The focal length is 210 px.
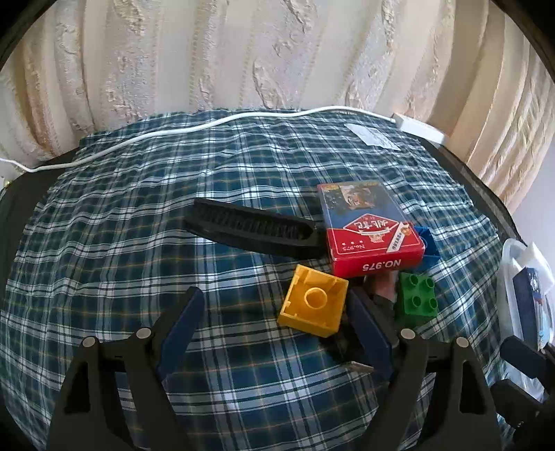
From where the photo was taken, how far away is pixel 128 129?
268 millimetres

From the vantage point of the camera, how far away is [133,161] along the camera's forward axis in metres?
0.212

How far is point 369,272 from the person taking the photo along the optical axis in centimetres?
11.4

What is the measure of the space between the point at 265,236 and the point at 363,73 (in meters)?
0.366

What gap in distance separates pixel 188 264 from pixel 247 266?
41mm

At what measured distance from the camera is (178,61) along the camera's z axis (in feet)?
0.707

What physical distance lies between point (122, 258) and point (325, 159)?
0.229 meters

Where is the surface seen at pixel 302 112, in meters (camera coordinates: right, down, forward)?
(0.051, -0.207, 0.325)

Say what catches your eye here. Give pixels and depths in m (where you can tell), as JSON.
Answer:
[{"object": "green studded plastic block", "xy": [415, 298], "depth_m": 0.111}, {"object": "blue plastic block", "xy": [427, 244]}, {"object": "hollow yellow plastic building block", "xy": [314, 304], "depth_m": 0.108}, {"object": "blue-and-white plaid cloth", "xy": [173, 207], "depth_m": 0.167}]

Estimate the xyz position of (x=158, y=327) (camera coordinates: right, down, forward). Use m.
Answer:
(-0.047, 0.040, 0.072)

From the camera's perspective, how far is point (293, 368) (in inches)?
3.96

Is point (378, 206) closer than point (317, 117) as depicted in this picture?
Yes

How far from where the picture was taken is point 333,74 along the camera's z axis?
28.6 cm

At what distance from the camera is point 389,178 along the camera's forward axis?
0.738 ft

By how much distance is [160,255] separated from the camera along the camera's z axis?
13.7 centimetres

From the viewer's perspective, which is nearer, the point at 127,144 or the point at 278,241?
the point at 278,241

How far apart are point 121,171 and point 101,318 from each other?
0.175 metres

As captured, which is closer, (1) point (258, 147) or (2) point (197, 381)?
(2) point (197, 381)
